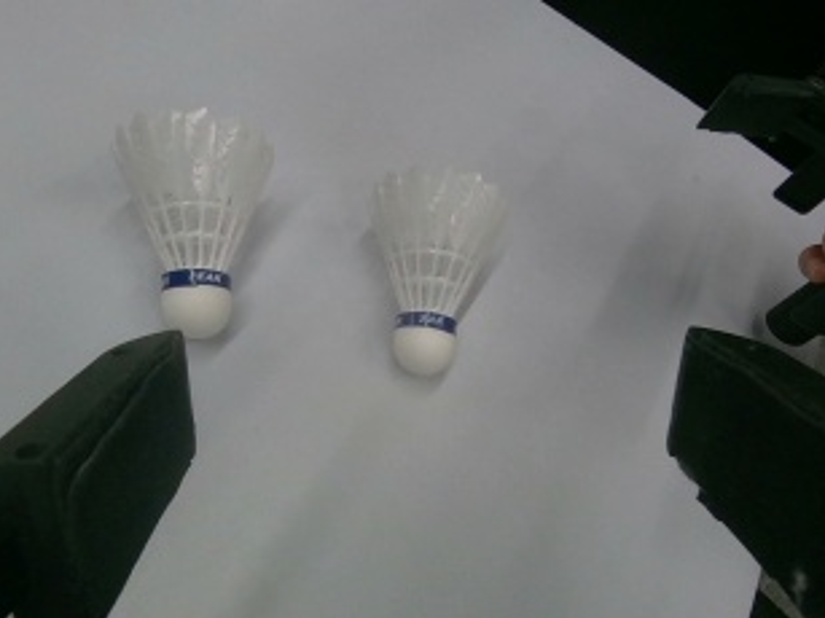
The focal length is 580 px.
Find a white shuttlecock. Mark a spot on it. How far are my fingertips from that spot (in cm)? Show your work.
Where the fingertips would meet: at (427, 355), depth ≈ 11.2 cm
White shuttlecock: at (439, 210), depth ≈ 23.5 cm
Forward = object depth - fingertip depth = 23.5 - 11.2 = 12.3 cm
Right of the fingertips ≈ 1.7 cm
Down from the fingertips ≈ -5.1 cm
Straight-line distance = √(forward² + right² + down²) = √(12.3² + 1.7² + (-5.1)²) = 13.4 cm
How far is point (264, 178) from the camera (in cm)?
24.0
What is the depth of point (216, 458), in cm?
20.8
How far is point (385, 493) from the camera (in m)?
0.219
